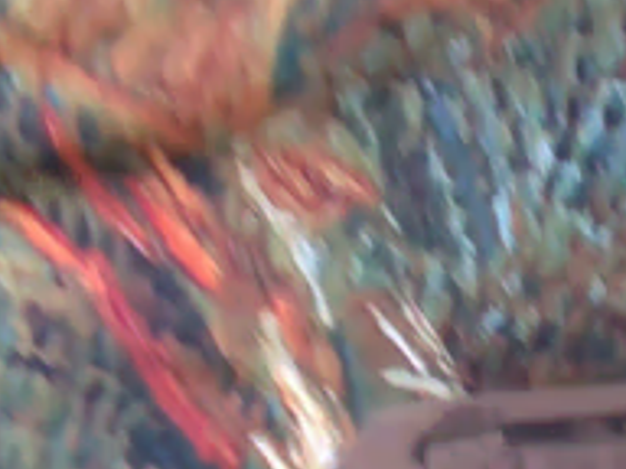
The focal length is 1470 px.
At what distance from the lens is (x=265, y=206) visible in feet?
1.336

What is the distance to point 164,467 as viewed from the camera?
42.1cm

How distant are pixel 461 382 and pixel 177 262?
0.087 metres

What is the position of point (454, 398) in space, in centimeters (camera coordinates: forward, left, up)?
(39.8, -3.9, -4.5)

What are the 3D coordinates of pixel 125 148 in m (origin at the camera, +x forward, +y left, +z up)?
(0.400, 0.051, 0.025)

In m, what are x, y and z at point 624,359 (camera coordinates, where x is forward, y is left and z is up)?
(0.392, -0.086, -0.035)

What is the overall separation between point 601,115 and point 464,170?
4.1 centimetres

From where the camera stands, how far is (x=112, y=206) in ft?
1.359

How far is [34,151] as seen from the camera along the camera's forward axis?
399mm

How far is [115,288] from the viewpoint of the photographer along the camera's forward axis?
1.370ft

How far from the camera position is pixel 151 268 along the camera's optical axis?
41.5cm

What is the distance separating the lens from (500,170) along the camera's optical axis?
39.2cm

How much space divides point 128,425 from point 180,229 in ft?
0.191

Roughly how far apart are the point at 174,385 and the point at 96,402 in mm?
23

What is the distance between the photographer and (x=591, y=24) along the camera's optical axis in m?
0.381

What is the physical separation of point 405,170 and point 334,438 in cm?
7.9

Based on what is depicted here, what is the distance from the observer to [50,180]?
1.346ft

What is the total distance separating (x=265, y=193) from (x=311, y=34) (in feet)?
0.164
